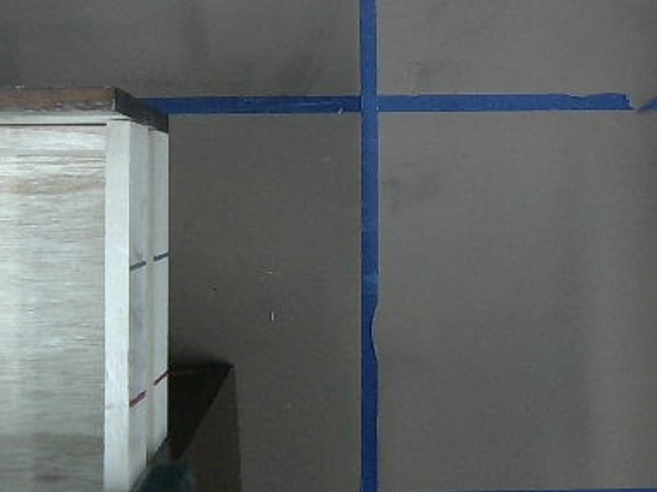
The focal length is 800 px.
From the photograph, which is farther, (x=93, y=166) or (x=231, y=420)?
(x=231, y=420)

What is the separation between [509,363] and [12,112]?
0.313 m

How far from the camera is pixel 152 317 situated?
340 millimetres

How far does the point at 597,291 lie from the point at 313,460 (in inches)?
7.74

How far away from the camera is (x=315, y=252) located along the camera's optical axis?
47.3 cm

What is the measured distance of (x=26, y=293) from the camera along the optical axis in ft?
1.168

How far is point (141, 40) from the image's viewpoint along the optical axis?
46.0 cm

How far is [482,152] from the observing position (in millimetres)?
461

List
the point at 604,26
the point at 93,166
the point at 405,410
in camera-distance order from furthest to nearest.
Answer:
the point at 405,410 → the point at 604,26 → the point at 93,166

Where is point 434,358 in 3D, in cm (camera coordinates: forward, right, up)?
(47.8, 6.3, -6.7)

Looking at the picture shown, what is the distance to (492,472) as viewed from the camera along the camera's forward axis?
1.594ft

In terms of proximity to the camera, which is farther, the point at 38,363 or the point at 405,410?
the point at 405,410

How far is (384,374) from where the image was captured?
48.1cm

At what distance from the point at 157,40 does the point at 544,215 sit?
0.813 ft

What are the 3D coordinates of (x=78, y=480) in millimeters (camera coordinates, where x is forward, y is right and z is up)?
(360, -108, -101)

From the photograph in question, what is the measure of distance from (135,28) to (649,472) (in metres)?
0.403

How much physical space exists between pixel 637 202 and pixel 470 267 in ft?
0.347

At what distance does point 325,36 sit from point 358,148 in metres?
0.067

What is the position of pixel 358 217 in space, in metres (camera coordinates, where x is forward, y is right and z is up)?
(0.469, 0.018, 0.017)

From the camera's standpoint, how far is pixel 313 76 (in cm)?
45.9

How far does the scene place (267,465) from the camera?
19.30 inches

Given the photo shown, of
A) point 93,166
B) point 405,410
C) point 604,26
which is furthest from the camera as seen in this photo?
point 405,410

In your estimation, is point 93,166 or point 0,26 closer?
point 93,166
